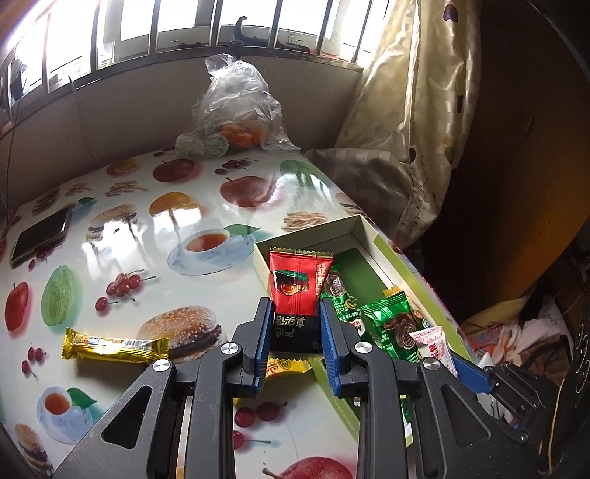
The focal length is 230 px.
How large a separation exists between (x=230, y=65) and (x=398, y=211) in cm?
53.4

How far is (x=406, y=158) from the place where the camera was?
0.545 meters

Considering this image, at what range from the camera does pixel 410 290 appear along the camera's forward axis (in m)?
0.237

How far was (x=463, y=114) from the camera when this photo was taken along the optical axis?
15.42 inches

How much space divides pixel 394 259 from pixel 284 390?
0.188 metres

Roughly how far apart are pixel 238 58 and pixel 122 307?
526mm

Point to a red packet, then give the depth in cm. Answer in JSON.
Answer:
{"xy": [297, 284], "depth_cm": 12.1}

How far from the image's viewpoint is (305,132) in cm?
60.4

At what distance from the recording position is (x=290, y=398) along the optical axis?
6.55 inches

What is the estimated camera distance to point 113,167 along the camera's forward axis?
0.341m

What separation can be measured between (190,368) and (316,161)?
0.630m

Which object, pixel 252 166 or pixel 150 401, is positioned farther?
pixel 252 166

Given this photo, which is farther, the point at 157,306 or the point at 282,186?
the point at 282,186

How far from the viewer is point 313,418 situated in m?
0.157

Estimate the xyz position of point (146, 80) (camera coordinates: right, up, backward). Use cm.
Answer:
(-30.7, 35.2, -30.1)

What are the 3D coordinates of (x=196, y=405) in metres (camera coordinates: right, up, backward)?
(-0.028, -0.045, -0.049)

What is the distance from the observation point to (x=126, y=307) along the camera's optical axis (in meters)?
0.188

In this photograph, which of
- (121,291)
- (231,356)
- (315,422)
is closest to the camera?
(231,356)
